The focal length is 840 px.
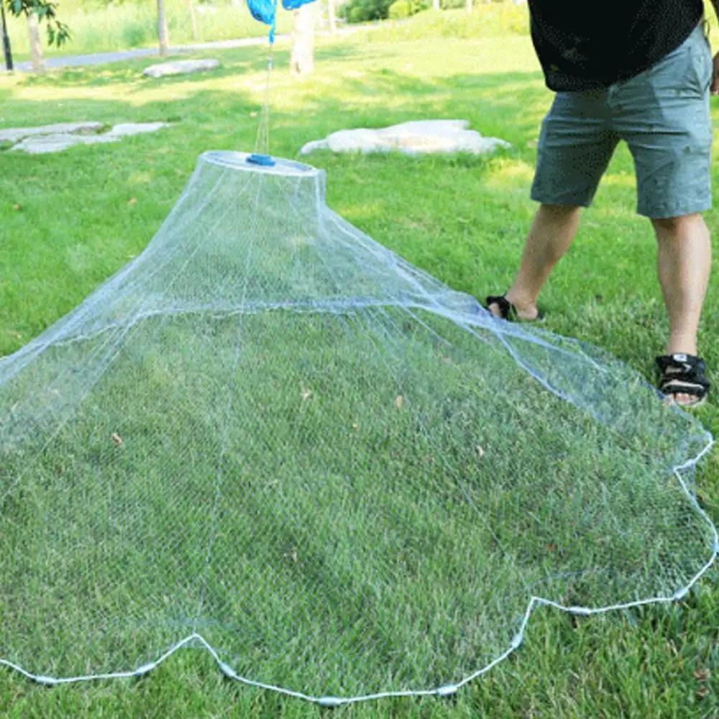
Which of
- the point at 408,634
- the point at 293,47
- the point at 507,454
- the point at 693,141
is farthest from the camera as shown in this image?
the point at 293,47

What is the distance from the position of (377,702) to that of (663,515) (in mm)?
771

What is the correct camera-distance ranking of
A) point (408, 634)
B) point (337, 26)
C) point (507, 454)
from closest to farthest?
point (408, 634) → point (507, 454) → point (337, 26)

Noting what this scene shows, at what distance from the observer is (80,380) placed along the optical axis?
2205 millimetres

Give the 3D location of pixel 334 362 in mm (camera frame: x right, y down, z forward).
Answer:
(-66, 9, 2240)

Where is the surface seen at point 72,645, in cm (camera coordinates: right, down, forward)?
(-53, 52, 155)

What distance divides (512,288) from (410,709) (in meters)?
1.87

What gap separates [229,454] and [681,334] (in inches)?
54.5

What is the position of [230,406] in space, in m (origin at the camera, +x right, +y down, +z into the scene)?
(-0.32, 0.12, 2.10)

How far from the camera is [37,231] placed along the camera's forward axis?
168 inches

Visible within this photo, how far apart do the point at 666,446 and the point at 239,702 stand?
1185mm

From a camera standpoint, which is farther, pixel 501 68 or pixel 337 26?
pixel 337 26

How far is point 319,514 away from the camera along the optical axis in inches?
71.5

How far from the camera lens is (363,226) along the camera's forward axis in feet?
13.8

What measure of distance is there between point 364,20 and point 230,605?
1243 inches

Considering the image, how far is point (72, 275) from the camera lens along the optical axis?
11.8 feet

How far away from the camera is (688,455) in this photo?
6.64ft

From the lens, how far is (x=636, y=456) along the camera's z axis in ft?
6.53

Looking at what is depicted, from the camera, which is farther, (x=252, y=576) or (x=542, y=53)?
(x=542, y=53)

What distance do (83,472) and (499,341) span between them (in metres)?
1.09

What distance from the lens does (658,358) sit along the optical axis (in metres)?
2.48

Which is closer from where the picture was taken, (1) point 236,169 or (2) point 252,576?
(2) point 252,576

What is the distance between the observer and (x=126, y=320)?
2271 millimetres
